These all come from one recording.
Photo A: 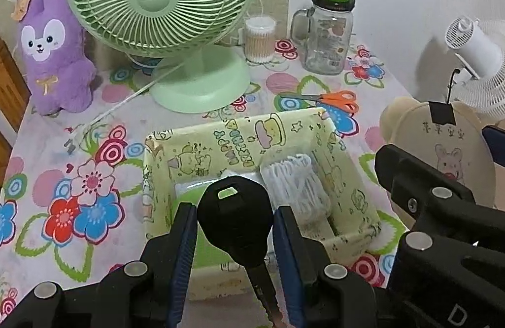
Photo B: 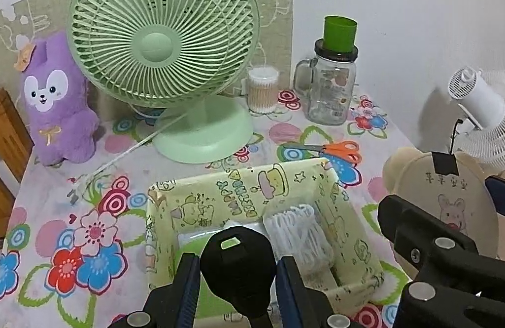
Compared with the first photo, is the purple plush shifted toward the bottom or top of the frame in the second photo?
bottom
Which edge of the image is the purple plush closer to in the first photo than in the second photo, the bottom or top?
top
